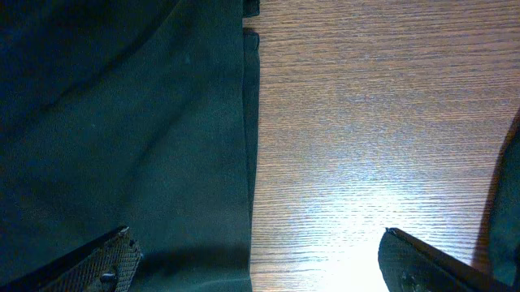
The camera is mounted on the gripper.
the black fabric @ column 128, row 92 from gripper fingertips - 0.179 meters
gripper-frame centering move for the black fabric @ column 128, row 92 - left by 0.107 meters and up by 0.021 meters
